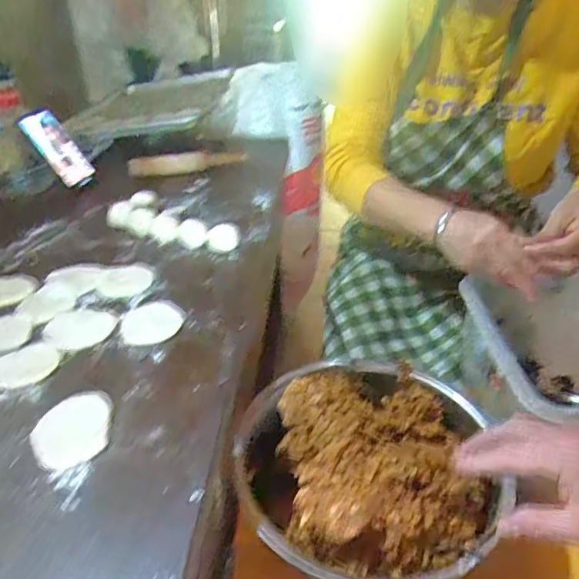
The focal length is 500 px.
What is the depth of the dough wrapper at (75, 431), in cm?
46.0
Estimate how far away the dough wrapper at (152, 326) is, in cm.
60.2
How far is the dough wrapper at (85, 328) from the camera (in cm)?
59.4
